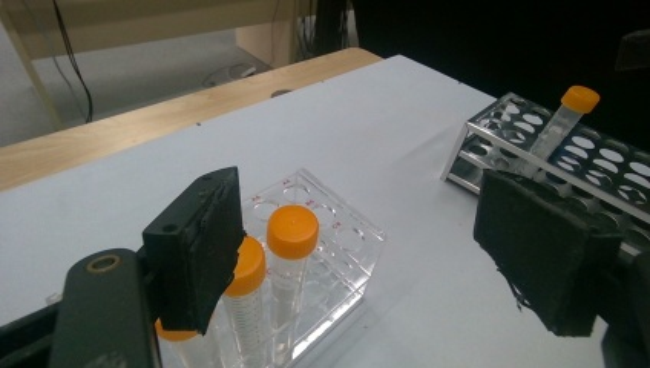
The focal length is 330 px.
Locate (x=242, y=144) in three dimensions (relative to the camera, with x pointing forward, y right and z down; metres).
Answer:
(0.364, -0.090, -0.043)

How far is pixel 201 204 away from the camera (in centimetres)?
7.3

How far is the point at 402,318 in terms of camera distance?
0.238m

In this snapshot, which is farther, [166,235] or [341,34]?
[341,34]

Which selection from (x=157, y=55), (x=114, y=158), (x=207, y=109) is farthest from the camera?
(x=157, y=55)

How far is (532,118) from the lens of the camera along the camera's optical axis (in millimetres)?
322

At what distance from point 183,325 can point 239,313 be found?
0.222 feet

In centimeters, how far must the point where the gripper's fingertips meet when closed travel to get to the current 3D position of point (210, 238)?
5.3

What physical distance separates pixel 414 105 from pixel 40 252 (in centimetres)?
43.8

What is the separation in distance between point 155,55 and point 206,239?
2379mm

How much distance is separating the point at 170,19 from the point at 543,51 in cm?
137.7

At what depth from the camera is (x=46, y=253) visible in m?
0.245

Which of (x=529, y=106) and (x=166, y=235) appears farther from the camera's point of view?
(x=529, y=106)

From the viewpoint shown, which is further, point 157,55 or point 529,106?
point 157,55

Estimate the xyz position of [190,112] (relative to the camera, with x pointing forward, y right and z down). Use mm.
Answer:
(437, -177, -94)

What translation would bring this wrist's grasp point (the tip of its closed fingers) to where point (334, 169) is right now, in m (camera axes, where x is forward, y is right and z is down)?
(0.239, 0.001, -0.017)

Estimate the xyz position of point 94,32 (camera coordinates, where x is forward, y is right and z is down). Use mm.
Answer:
(1230, -860, -564)

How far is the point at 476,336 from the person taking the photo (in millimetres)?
234

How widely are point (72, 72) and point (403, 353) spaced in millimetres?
1909

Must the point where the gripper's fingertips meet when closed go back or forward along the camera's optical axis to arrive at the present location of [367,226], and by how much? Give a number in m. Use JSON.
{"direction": "forward", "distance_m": 0.092}

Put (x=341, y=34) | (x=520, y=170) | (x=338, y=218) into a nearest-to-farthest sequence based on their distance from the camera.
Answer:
(x=338, y=218), (x=520, y=170), (x=341, y=34)

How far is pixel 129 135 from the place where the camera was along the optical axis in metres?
0.388

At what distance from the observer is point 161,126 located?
1.340ft

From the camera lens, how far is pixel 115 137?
1.260 ft

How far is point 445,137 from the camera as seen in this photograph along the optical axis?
41.9cm

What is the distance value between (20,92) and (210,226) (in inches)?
85.55

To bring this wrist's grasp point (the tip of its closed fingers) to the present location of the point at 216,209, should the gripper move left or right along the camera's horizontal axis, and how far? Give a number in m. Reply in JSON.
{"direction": "left", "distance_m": 0.035}
